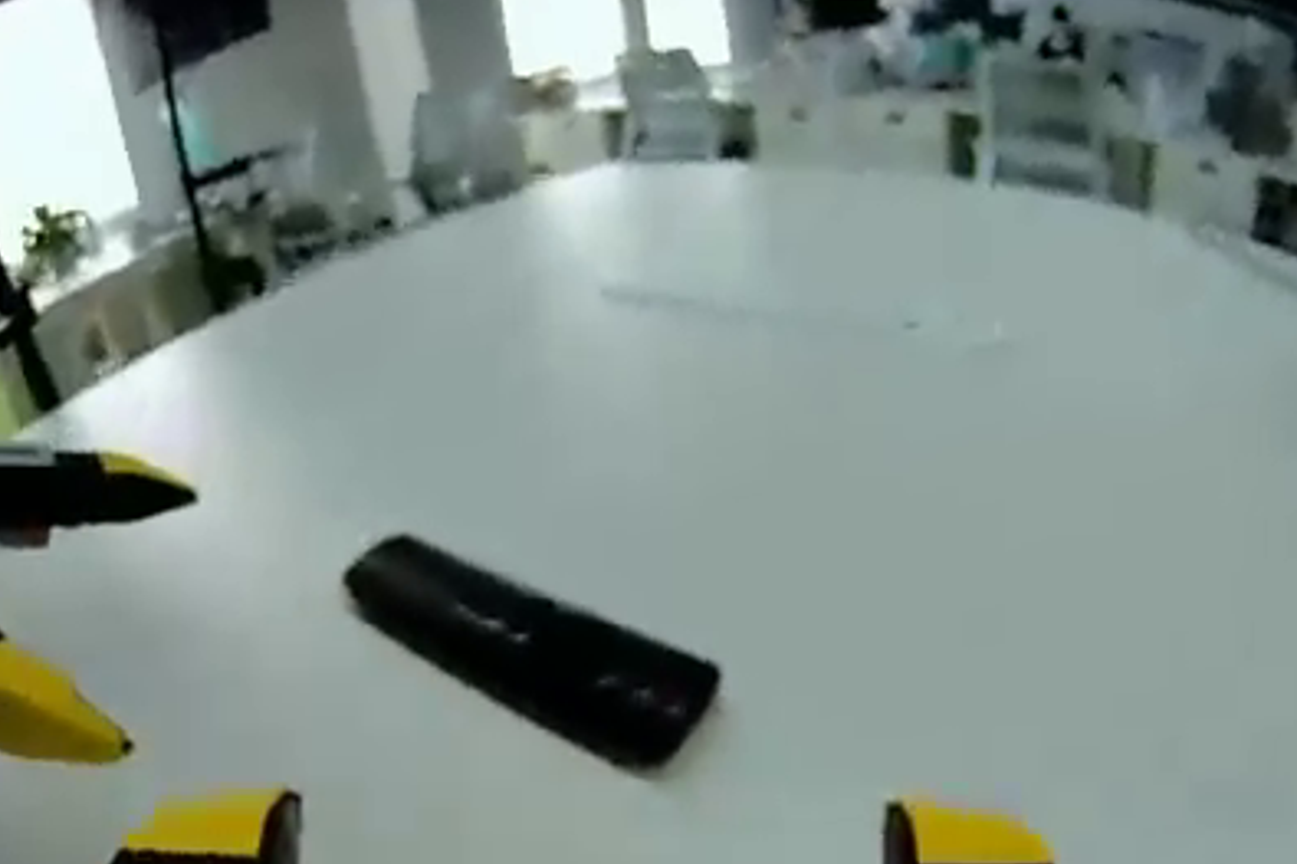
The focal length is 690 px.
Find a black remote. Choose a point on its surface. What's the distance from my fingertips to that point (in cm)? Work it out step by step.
Where the fingertips would meet: pixel (641, 748), depth ≈ 12.8 cm
Black remote: pixel (599, 684), depth ≈ 20.1 cm
Ahead = object depth − fingertip depth = 20.1 − 12.8 = 7.3 cm
Right of the fingertips ≈ -0.7 cm
Down from the fingertips ≈ 1.1 cm
Distance = √(ahead² + right² + down²) = √(7.3² + (-0.7)² + 1.1²) = 7.4 cm
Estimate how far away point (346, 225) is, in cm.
226.2
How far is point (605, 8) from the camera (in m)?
3.92
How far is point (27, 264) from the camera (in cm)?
204.0
